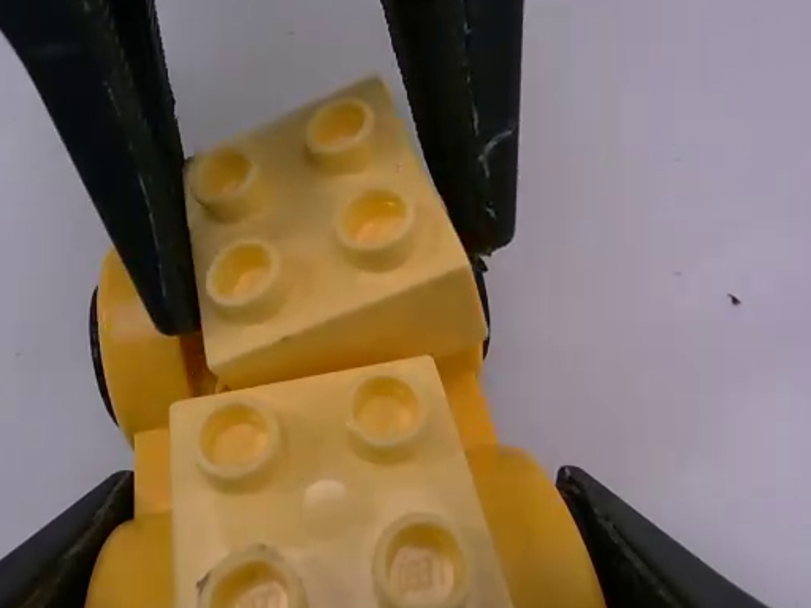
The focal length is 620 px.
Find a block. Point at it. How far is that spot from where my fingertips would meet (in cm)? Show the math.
Where the fingertips would meet: pixel (351, 505), depth: about 9.5 cm
Block: pixel (330, 524), depth: about 6.2 cm
Ahead = object depth - fingertip depth = 6.2 - 9.5 = -3.3 cm
Right of the fingertips: about -0.2 cm
Down from the fingertips: about -1.0 cm
Distance = sqrt(ahead^2 + right^2 + down^2) = sqrt((-3.3)^2 + (-0.2)^2 + (-1.0)^2) = 3.5 cm
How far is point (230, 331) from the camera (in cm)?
7.5
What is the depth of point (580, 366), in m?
0.115
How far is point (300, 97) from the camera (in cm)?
16.7
